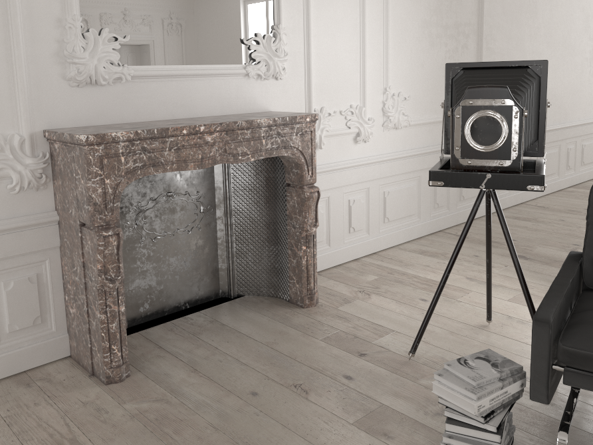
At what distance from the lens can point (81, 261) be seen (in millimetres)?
2911

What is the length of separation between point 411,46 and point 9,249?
3.49 meters

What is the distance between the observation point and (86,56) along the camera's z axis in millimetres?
2981

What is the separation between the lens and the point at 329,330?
11.5 ft

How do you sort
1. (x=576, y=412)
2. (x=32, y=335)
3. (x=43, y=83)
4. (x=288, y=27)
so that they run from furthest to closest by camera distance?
1. (x=288, y=27)
2. (x=32, y=335)
3. (x=43, y=83)
4. (x=576, y=412)

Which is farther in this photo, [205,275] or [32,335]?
[205,275]

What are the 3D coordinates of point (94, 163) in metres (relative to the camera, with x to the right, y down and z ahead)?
(-0.93, -0.27, 2.68)

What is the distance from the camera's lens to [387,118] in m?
4.77

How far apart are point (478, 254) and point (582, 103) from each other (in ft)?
12.2

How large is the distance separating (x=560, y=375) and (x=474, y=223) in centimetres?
345

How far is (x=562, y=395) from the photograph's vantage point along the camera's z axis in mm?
2799

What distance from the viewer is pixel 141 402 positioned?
2.80m

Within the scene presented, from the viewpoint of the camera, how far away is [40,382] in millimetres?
2997

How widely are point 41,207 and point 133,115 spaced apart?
0.70 m

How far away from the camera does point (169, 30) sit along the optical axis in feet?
10.9

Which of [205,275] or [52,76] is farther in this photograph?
[205,275]

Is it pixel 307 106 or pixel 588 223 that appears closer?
pixel 588 223

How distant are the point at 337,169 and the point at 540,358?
246cm

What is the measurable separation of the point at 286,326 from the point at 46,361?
4.38ft

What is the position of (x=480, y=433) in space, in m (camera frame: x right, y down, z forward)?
(0.67, 0.76, 2.23)

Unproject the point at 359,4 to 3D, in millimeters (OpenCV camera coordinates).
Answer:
(479, -1657, 4359)

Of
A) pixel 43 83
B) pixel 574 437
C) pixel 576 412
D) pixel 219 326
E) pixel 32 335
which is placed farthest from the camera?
pixel 219 326

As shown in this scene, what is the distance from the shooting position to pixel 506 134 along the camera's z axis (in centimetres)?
265
